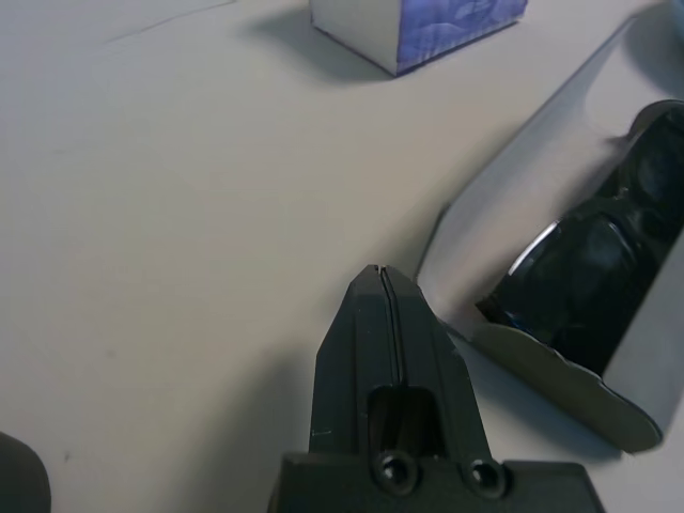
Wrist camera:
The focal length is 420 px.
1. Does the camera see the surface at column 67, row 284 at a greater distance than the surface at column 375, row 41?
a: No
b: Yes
a
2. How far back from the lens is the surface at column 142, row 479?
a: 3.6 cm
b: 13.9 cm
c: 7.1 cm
b
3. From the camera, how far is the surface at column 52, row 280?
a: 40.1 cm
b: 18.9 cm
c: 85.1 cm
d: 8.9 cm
b
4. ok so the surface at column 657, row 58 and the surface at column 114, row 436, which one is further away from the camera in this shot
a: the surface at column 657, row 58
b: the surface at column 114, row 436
a
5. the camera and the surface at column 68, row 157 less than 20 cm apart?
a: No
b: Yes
a
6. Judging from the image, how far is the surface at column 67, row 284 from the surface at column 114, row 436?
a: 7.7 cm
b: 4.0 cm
a
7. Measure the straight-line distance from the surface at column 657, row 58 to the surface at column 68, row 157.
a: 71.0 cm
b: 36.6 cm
b
